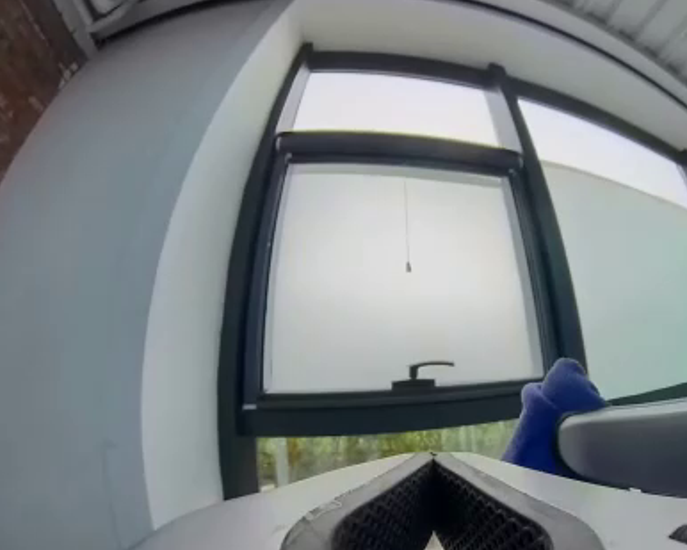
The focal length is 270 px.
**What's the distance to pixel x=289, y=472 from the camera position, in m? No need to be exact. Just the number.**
0.67

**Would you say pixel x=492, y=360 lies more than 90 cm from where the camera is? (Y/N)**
N

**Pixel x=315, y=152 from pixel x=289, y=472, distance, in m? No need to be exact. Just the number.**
0.99

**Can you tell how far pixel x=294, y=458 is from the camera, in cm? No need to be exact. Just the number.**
68

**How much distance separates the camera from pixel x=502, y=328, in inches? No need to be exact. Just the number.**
26

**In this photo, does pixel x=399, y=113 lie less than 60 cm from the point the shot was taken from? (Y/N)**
N

